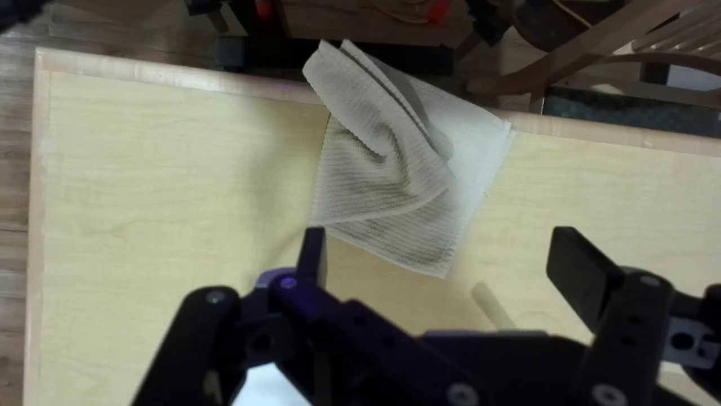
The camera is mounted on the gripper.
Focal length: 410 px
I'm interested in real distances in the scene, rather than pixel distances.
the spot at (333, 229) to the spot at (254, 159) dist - 12.3 cm
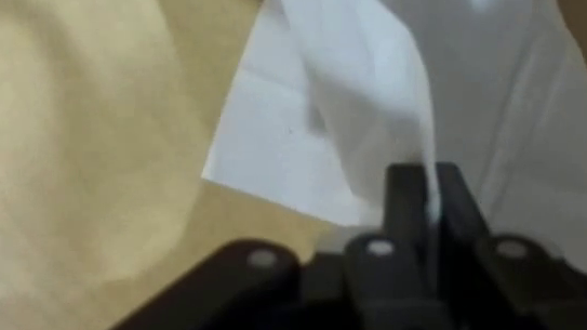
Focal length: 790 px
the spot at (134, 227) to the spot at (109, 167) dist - 1.9 cm
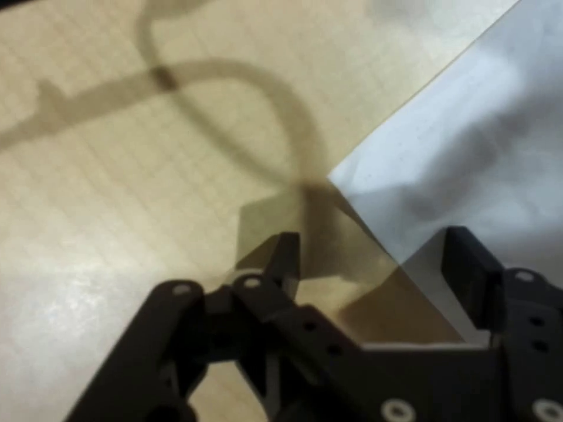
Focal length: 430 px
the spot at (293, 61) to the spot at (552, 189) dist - 11.4 cm
